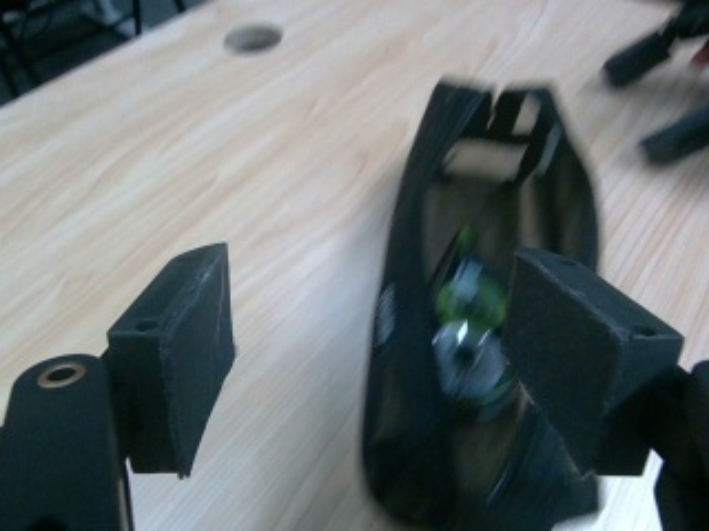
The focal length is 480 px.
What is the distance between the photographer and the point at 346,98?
346 millimetres

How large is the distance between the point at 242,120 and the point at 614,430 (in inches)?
12.16

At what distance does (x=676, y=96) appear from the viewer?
345 mm

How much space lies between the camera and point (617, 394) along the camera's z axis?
73 mm

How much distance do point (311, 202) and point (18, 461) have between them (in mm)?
238

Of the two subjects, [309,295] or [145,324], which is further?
[309,295]

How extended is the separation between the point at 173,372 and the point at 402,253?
0.362 feet

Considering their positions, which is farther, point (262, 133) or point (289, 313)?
point (262, 133)

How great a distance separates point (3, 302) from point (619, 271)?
31.8 cm

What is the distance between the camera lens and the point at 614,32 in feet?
1.316

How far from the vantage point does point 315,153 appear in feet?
1.011

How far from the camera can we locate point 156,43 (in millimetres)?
401

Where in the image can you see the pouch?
(508, 186)

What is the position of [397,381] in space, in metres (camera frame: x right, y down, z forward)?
(0.013, 0.035, 0.145)

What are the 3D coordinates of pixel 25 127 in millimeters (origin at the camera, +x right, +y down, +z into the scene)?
(-238, -100, 331)

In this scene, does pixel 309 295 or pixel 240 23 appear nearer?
pixel 309 295

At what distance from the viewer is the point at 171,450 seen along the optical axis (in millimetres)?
72

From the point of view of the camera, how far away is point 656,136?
28.4 cm
